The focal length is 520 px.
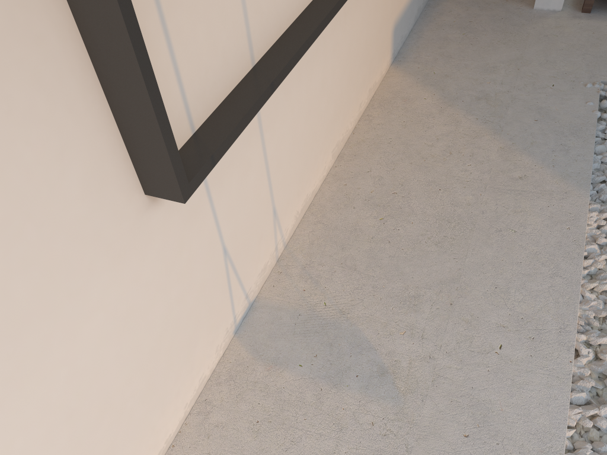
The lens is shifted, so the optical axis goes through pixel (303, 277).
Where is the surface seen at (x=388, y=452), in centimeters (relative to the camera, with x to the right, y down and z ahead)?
(25, 51, 151)

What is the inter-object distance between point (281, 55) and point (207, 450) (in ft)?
3.84

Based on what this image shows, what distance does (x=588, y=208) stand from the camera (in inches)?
83.6

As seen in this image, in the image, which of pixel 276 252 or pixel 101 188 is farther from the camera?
pixel 276 252

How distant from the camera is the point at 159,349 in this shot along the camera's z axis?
1395 mm

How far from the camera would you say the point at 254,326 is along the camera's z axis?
185cm

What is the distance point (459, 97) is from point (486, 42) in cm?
61

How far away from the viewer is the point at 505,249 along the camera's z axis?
6.52ft

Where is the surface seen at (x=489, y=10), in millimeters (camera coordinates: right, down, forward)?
(1176, -1682, 3301)

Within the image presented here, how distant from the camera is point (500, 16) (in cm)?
324

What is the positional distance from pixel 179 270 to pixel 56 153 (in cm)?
52

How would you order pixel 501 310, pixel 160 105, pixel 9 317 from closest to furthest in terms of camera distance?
pixel 9 317 → pixel 160 105 → pixel 501 310

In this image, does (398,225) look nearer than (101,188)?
No

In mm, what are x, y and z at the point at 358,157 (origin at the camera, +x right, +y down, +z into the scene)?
(255, -556, 2430)

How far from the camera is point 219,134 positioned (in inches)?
49.3

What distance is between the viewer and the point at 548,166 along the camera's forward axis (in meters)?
2.28

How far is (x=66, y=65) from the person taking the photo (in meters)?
0.89

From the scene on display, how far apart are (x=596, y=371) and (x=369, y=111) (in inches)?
64.2

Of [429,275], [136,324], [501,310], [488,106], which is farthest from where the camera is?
[488,106]

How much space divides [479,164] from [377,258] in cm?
73

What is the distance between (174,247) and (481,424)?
1017 millimetres

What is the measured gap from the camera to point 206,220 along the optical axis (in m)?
1.46

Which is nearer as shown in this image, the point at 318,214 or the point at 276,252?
the point at 276,252
